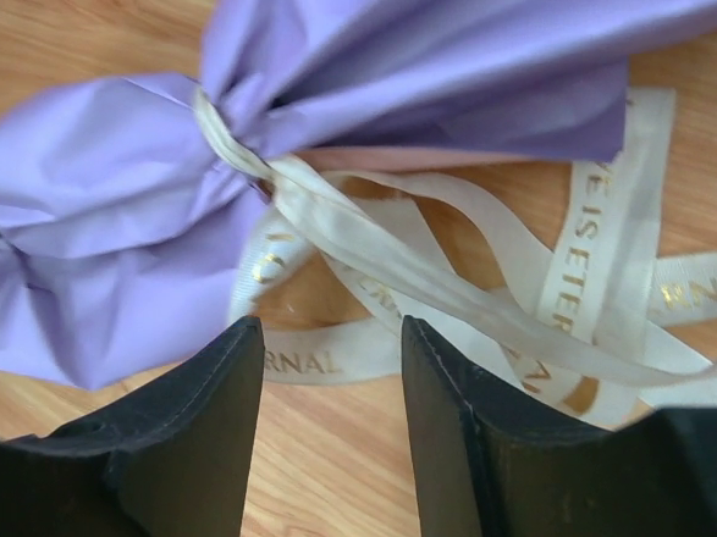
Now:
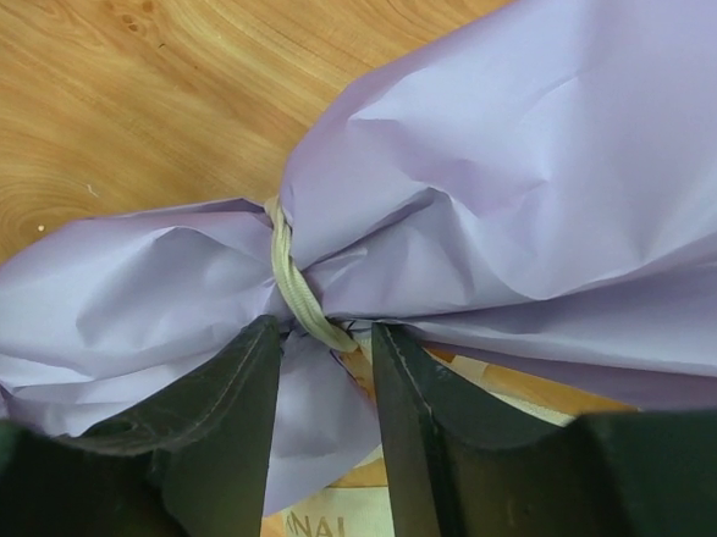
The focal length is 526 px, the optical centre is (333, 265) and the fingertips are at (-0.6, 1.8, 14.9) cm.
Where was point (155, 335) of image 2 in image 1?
[106, 175]
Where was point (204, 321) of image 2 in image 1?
[145, 161]
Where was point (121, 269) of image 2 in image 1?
[71, 118]
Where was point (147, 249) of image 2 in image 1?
[88, 99]
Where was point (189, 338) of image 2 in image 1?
[134, 178]
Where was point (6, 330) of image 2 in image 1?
out of view
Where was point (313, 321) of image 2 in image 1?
[228, 149]
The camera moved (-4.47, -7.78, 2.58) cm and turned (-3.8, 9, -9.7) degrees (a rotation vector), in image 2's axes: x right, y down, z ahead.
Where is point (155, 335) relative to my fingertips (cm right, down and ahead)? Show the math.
In image 1: (106, 175)
Lens distortion: small
With the camera's turn undone = (106, 175) rotated by (3.8, -9, 9.7) degrees = (20, 81)
Parallax in y = 81 - 335 = -254 px
Pixels from centre = 81 - 265 = -184 px
Depth = (focal length * move down - pixels from centre * move ahead) / parallax = (526 * (-7.78) - (-184) * 2.58) / (-254) = (-4092.28 - (-474.72)) / (-254) = -3617.56 / (-254) = 14.2 cm
Right of the camera = (x - centre x) * depth / focal length = (155 - 333) * 14.2 / 526 = -4.8 cm
Down from the camera = (y - centre y) * depth / focal length = (335 - 265) * 14.2 / 526 = 1.9 cm
From the fingertips = (right, down, depth) - fingertips = (-4.8, 1.9, 14.2) - (-0.6, 1.8, 14.9) = (-4.2, 0.1, -0.7) cm
Between the fingers? maybe
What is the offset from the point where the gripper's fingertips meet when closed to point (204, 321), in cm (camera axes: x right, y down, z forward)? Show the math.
In image 1: (145, 161)
Lens distortion: small
With the camera's turn undone = (145, 161) rotated by (3.8, -9, 9.7) degrees = (67, 75)
Parallax in y = 75 - 321 = -246 px
Pixels from centre = 75 - 265 = -190 px
Depth = (focal length * move down - pixels from centre * move ahead) / parallax = (526 * (-7.78) - (-190) * 2.58) / (-246) = (-4092.28 - (-490.2)) / (-246) = -3602.08 / (-246) = 14.6 cm
Right of the camera = (x - centre x) * depth / focal length = (204 - 333) * 14.6 / 526 = -3.6 cm
Down from the camera = (y - centre y) * depth / focal length = (321 - 265) * 14.6 / 526 = 1.6 cm
From the fingertips = (right, down, depth) - fingertips = (-3.6, 1.6, 14.6) - (-0.6, 1.8, 14.9) = (-3.0, -0.2, -0.3) cm
Between the fingers? maybe
